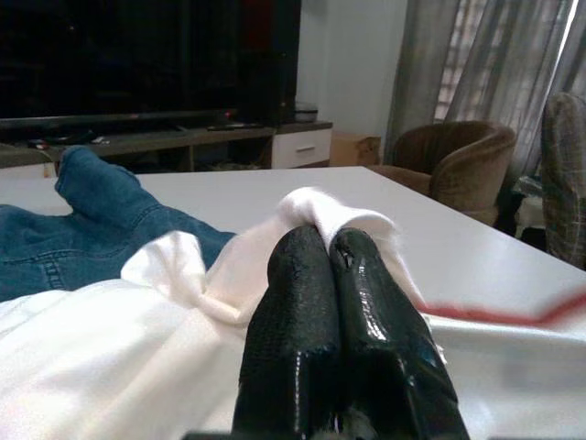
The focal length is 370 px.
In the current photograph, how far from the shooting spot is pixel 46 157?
114.5 centimetres

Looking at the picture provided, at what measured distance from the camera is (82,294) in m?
0.16

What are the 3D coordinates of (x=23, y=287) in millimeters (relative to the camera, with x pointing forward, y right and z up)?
(262, -194, -47)

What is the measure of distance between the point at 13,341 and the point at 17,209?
0.901 ft

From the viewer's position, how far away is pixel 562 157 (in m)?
0.78

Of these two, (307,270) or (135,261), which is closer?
(307,270)

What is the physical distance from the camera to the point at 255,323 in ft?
0.21

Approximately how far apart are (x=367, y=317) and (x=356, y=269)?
12mm

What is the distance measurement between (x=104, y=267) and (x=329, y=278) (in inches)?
11.75

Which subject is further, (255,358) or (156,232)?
(156,232)

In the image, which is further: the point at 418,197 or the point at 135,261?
the point at 418,197

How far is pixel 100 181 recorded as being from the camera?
1.237 ft

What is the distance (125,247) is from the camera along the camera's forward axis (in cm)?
34.3

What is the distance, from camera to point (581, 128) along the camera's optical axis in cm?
76.9

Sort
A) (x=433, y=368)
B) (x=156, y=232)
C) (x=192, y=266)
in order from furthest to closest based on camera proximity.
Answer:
(x=156, y=232) → (x=192, y=266) → (x=433, y=368)

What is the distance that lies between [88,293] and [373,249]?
137mm

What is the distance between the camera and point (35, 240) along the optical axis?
32.9cm

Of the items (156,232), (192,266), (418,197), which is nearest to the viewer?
(192,266)

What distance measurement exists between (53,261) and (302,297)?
0.31 m

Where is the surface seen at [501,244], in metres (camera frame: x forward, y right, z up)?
(0.451, 0.255, -0.028)

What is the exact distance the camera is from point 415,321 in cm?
6.4

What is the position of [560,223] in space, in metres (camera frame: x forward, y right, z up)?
(0.805, 0.588, -0.003)

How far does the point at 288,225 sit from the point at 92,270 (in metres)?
0.26
